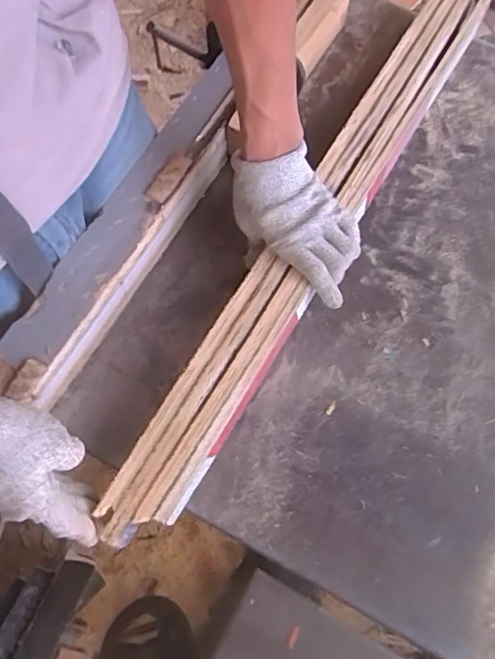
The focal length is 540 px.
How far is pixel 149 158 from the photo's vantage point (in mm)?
605

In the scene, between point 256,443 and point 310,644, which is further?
point 256,443

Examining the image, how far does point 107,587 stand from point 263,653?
0.771 metres

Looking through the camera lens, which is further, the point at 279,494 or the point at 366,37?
the point at 366,37

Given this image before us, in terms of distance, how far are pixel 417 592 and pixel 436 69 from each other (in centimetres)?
61.4

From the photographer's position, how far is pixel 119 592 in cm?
112.3

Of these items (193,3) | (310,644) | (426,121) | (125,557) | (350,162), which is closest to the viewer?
(310,644)

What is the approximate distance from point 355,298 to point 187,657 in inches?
17.06

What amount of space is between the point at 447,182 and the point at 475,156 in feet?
0.197

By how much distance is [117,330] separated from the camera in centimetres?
59.2

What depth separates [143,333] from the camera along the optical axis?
58.9 centimetres

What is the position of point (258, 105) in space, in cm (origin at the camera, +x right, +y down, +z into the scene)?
(1.1, -19.8, 47.5)

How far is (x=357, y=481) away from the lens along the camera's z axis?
1.732ft

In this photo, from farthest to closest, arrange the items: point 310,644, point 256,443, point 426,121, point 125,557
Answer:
point 125,557 > point 426,121 > point 256,443 > point 310,644

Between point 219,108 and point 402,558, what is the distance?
20.49 inches

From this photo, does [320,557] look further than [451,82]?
No

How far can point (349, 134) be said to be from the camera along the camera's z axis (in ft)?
2.061

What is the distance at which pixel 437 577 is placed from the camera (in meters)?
0.491

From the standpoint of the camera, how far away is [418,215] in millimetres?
650

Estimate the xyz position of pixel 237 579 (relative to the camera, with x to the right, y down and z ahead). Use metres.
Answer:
(-0.018, 0.494, 1.058)

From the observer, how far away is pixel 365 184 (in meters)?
0.611

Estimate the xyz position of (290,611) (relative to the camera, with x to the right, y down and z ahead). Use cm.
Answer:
(4.0, 25.7, 48.6)

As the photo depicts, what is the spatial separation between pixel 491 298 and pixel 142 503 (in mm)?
441
